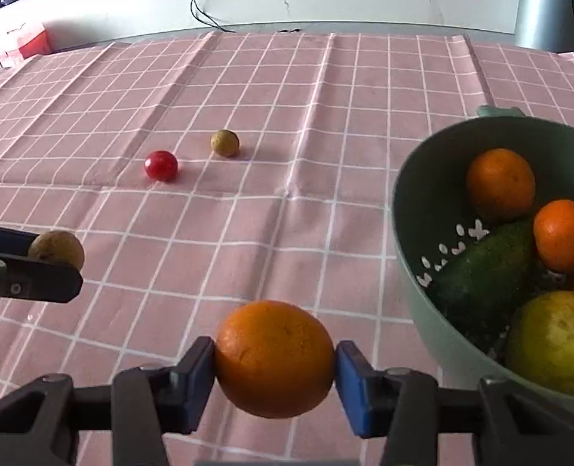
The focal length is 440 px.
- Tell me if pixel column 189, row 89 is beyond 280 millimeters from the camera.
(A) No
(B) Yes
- B
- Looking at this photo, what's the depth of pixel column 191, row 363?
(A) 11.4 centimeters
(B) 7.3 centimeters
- A
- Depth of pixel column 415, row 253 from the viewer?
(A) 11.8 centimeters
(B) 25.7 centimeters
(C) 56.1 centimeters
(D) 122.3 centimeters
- B
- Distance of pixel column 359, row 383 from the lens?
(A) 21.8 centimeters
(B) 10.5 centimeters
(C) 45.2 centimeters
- B
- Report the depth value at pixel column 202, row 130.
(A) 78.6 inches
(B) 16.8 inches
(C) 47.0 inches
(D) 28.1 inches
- B
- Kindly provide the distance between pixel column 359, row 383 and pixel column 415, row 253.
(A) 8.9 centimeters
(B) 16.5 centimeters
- B
